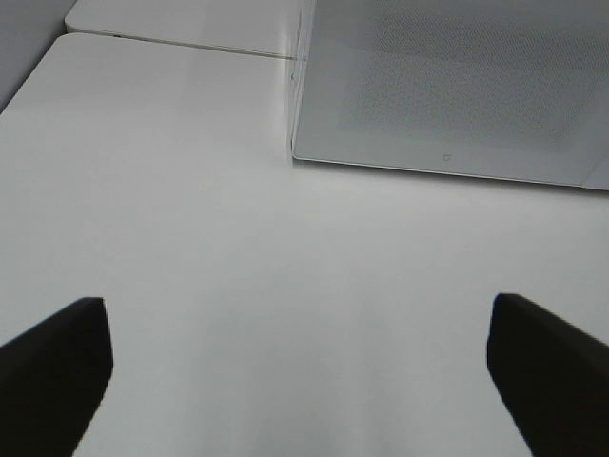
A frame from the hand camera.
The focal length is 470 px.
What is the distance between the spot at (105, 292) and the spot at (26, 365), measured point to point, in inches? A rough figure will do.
They're about 13 inches apart.

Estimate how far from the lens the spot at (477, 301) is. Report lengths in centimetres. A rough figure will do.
Close to 43 centimetres.

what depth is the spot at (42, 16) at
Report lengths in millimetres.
That's 612 millimetres.

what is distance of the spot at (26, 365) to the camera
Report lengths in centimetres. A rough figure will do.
I'd estimate 9 centimetres.

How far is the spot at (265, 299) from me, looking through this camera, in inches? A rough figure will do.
The camera is 16 inches from the spot at (265, 299).

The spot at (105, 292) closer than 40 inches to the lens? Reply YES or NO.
YES

